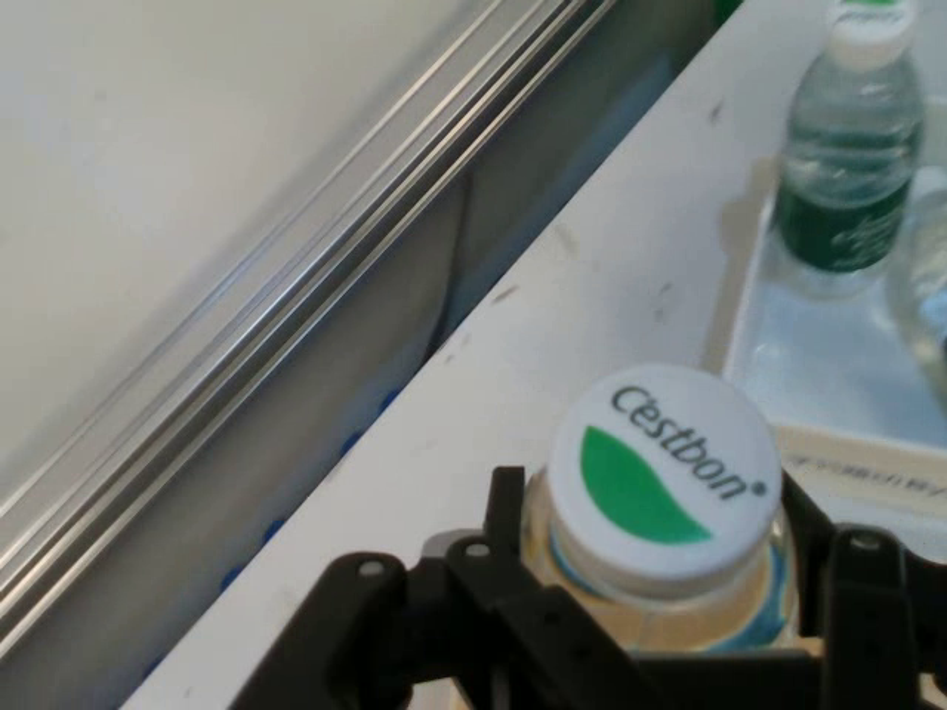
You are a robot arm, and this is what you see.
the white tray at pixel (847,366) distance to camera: 48.5 cm
